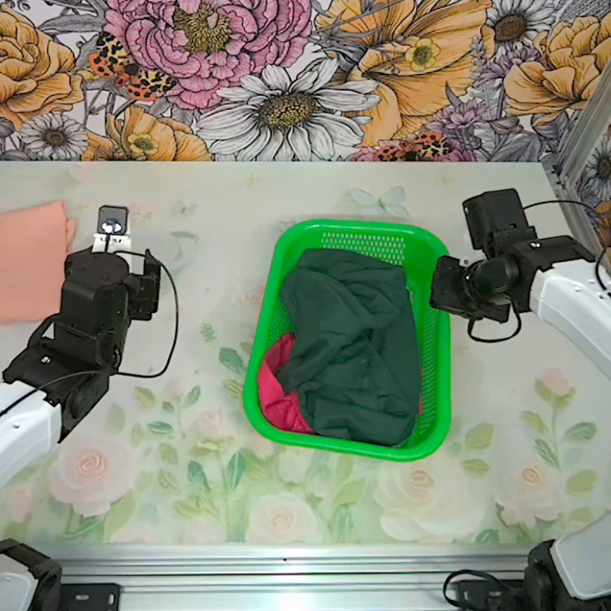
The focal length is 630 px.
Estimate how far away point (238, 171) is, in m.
1.257
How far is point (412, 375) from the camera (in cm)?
90.2
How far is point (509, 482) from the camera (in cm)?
85.8
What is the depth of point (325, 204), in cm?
120.3
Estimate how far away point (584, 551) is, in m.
0.614
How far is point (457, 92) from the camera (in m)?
1.145
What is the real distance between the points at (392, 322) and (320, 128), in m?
0.445
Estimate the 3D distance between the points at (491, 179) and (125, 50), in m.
0.742
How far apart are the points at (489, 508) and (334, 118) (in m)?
0.692
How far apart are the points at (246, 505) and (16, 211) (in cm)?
65.7
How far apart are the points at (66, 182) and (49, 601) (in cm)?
76.3
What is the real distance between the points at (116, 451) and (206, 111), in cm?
61.4
